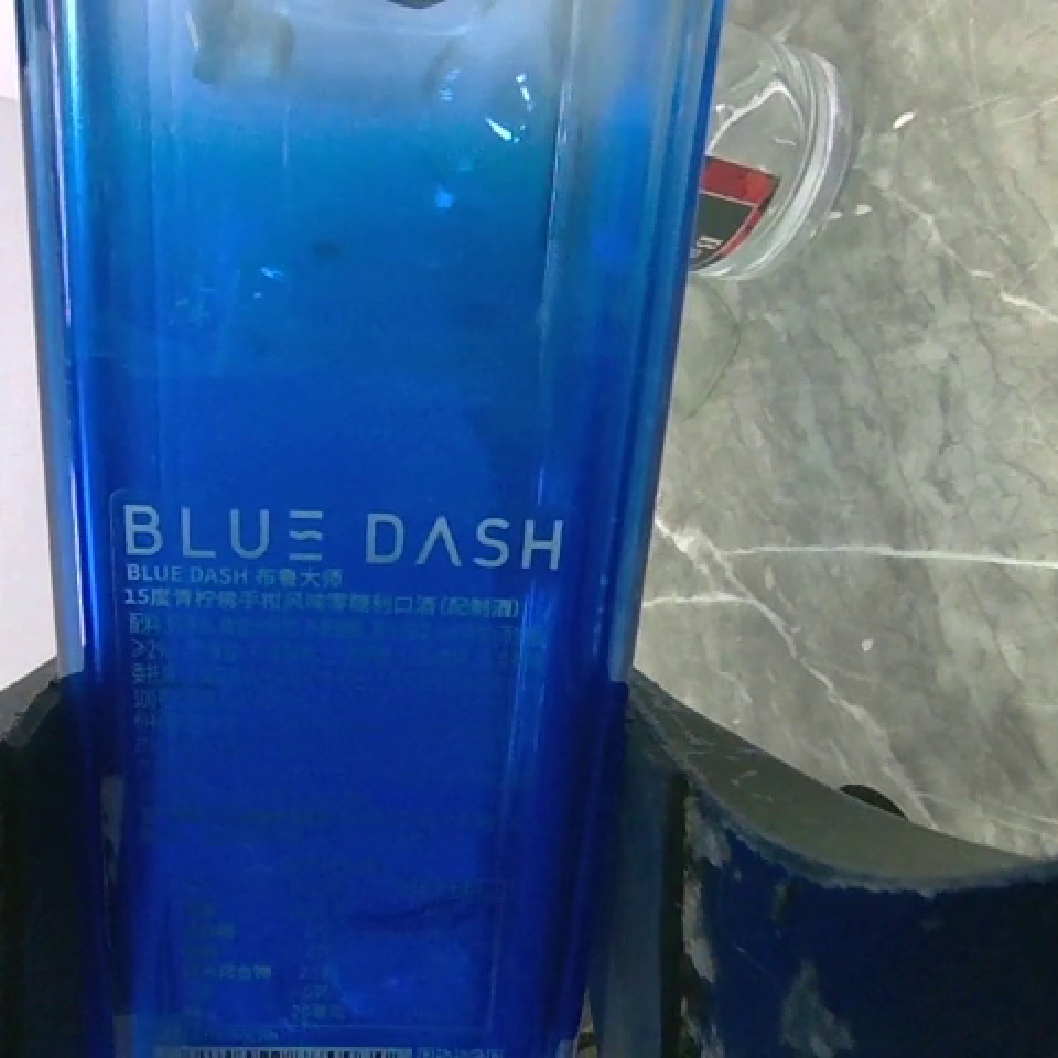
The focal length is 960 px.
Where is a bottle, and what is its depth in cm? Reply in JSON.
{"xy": [362, 188], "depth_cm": 9.1}
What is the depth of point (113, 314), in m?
0.093
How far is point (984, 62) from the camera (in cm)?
31.1
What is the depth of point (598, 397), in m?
0.098
